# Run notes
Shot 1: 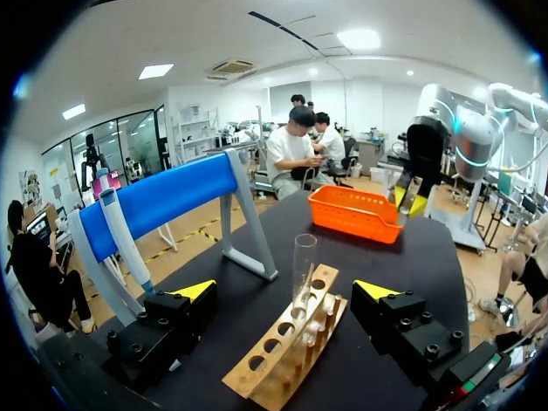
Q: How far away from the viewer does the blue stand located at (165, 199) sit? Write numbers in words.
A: twenty-three centimetres
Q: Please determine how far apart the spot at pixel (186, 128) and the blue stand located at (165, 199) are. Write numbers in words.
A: four hundred eighty-nine centimetres
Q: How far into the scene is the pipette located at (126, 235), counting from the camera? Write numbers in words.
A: sixteen centimetres
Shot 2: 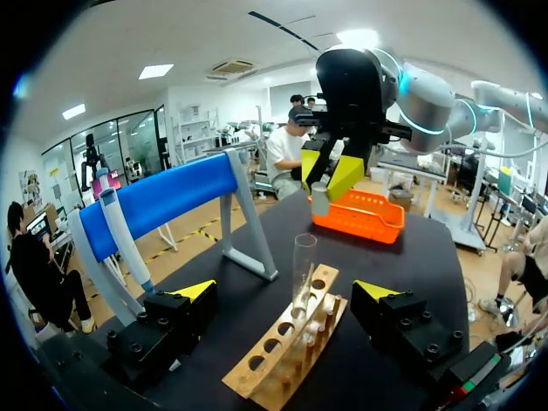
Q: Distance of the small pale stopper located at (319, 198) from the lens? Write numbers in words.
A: fifteen centimetres
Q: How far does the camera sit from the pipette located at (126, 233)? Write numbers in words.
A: sixteen centimetres
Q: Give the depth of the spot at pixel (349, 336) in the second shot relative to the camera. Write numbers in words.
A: twenty-four centimetres
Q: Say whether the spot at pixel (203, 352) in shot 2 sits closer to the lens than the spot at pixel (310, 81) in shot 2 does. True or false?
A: true
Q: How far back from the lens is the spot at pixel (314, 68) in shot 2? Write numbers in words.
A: three hundred forty-nine centimetres
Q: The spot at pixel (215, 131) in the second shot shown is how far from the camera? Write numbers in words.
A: four hundred seventy-seven centimetres
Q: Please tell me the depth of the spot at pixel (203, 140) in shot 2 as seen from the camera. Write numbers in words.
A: four hundred fifty-seven centimetres
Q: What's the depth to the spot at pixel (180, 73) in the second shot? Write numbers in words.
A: two hundred eighty-six centimetres
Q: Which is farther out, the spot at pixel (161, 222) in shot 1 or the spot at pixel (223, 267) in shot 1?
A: the spot at pixel (223, 267) in shot 1
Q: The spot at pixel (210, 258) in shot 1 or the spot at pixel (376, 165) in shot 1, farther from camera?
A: the spot at pixel (376, 165) in shot 1
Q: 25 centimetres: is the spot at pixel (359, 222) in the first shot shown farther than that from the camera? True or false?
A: true
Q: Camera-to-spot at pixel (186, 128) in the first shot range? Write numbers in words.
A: four hundred fourteen centimetres
